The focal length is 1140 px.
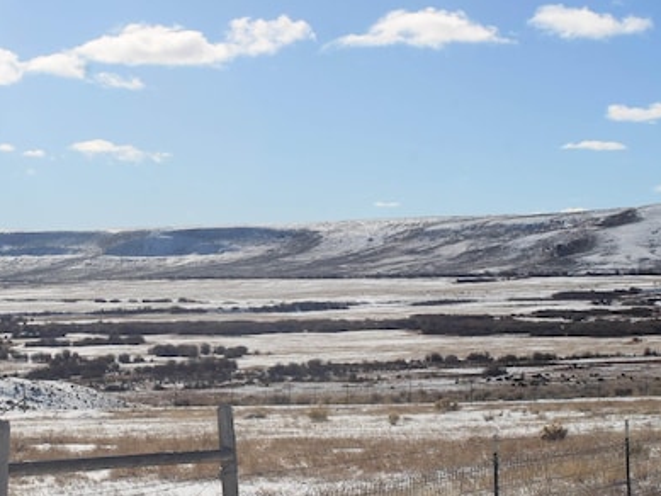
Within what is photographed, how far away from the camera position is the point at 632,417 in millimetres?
28116

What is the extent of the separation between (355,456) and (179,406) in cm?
1931

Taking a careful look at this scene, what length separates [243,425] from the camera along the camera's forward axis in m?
29.0

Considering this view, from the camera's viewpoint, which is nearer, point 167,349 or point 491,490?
point 491,490

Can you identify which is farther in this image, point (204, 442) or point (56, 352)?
point (56, 352)

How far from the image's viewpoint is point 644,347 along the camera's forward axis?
61126mm

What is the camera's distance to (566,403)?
34.0 m

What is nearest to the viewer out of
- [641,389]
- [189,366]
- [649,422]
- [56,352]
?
[649,422]

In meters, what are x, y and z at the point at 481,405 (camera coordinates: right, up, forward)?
(4.62, -4.81, 34.93)

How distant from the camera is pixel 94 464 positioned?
8.24 metres

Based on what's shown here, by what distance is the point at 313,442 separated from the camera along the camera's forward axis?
2370cm

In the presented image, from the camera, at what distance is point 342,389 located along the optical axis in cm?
4462

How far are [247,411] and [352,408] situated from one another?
3.24 meters

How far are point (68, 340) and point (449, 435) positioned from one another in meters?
57.4

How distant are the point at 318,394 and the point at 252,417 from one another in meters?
11.1

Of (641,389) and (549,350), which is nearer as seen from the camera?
(641,389)

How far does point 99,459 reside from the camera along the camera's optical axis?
8356 mm

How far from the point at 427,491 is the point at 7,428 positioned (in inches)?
349

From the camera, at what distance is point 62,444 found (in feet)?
80.2

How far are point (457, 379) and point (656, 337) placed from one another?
24.3 metres

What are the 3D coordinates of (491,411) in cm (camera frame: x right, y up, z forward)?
(444, -451, 3142)

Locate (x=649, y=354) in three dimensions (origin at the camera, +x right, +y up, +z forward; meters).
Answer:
(15.88, -5.29, 57.03)

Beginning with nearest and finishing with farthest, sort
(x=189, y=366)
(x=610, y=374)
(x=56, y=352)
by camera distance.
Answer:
1. (x=610, y=374)
2. (x=189, y=366)
3. (x=56, y=352)
